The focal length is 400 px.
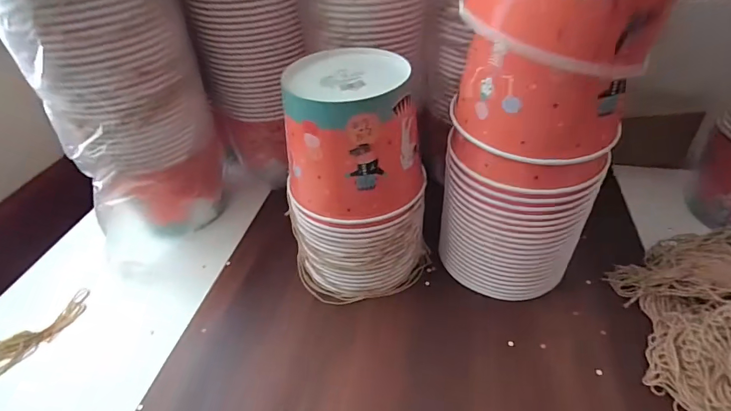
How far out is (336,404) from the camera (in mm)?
417

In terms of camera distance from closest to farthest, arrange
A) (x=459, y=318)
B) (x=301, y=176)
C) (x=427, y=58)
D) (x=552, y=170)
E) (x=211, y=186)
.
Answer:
(x=552, y=170), (x=301, y=176), (x=459, y=318), (x=427, y=58), (x=211, y=186)

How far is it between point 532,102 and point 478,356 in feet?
0.900

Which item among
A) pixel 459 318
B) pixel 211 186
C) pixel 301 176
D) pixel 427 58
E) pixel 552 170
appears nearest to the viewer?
pixel 552 170

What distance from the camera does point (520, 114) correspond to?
341 mm

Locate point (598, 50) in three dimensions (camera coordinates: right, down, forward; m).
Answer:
(0.169, -0.112, 0.289)

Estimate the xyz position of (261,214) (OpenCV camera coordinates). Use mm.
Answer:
(-168, 14, 644)

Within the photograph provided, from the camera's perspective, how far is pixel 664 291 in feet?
1.501

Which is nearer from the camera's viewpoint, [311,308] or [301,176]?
[301,176]

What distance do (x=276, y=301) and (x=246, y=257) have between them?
95 mm

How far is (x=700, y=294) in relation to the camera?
16.96 inches

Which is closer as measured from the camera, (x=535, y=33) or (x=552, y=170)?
(x=535, y=33)

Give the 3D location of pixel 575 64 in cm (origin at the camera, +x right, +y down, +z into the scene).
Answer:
(15.7, -10.5, 29.7)

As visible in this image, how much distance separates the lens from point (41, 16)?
0.394m

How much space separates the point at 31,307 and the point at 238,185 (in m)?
0.345

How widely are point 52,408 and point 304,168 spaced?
1.457 feet

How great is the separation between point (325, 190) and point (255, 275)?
20.3cm

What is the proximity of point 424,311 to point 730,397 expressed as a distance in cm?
29.5

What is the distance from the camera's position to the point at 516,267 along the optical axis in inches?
18.36

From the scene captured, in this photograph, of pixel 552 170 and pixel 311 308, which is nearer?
pixel 552 170

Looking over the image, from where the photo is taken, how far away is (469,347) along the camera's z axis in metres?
0.448

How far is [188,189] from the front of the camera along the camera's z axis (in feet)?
1.899

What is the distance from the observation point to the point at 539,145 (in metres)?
0.350
